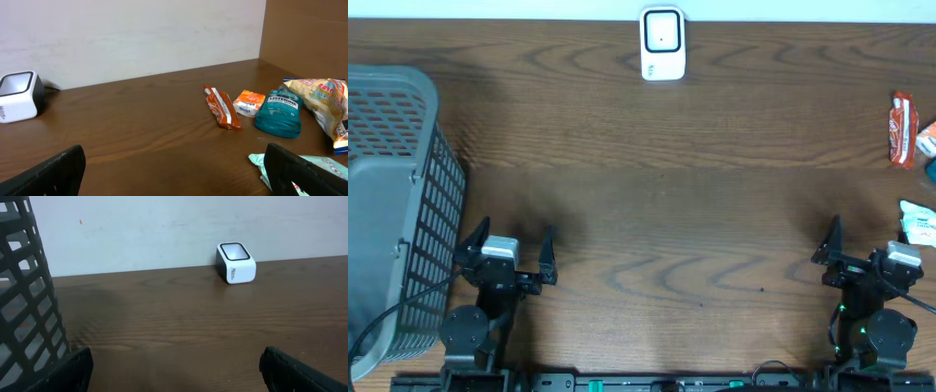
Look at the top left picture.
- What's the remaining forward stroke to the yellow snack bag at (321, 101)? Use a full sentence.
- The remaining forward travel before the fingers are even with the yellow snack bag at (321, 101) is 25.1 cm.
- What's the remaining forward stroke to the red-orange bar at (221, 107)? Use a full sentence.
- The remaining forward travel before the fingers are even with the red-orange bar at (221, 107) is 28.1 cm.
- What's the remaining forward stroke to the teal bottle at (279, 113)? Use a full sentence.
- The remaining forward travel before the fingers are even with the teal bottle at (279, 113) is 22.6 cm.
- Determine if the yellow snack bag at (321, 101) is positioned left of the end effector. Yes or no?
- no
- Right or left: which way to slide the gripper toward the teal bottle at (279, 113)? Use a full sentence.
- The lateral correction needed for the teal bottle at (279, 113) is to the right.
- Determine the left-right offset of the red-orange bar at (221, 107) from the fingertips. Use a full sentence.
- Laterally, the red-orange bar at (221, 107) lies away from the gripper tips by 11.0 cm right.
